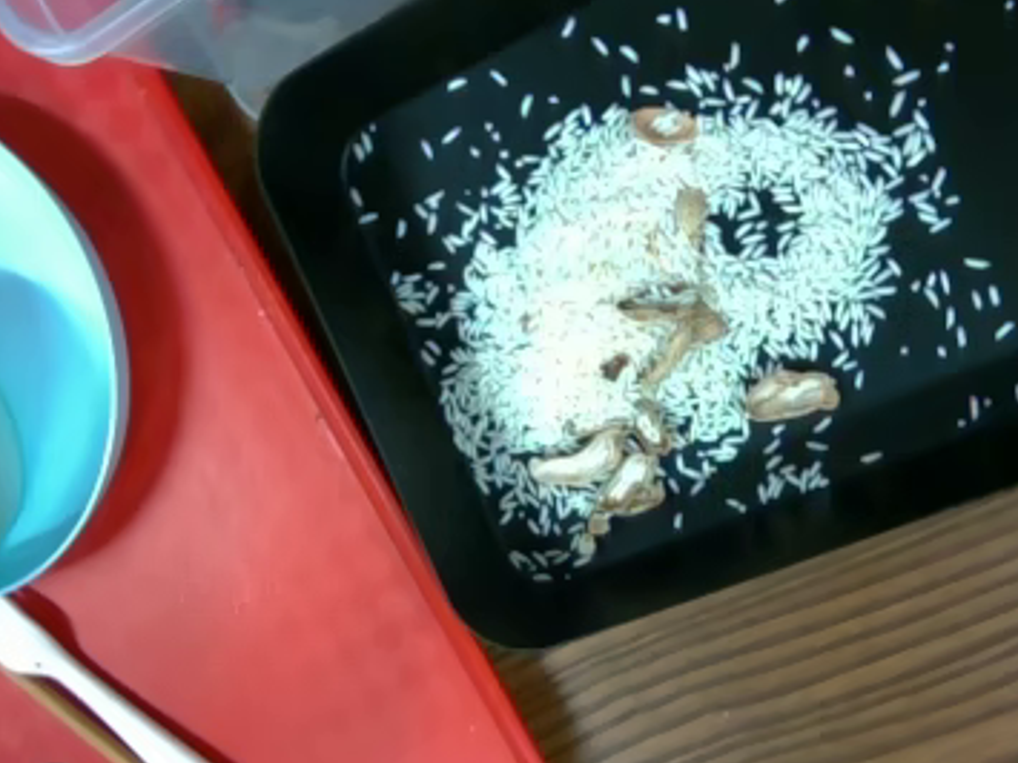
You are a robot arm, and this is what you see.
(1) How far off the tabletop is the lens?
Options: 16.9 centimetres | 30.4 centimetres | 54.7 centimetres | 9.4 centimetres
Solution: 30.4 centimetres
